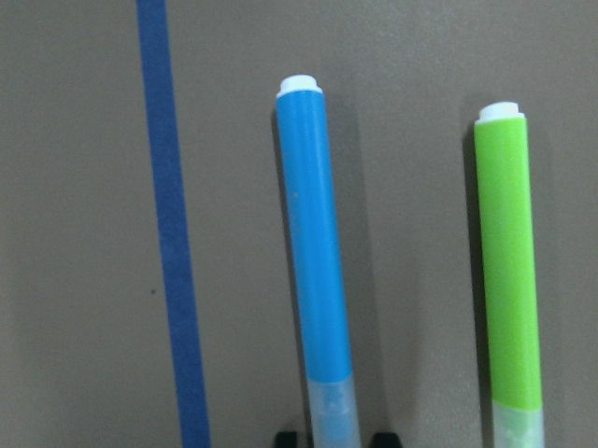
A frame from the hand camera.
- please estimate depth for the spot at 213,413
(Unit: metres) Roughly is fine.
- 0.15 metres.
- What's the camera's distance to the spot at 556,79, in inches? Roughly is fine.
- 6 inches.
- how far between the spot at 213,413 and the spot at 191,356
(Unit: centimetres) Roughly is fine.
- 2 centimetres.
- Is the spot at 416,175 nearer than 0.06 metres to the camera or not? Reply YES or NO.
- NO.
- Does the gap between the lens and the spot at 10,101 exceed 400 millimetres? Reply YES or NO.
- NO.
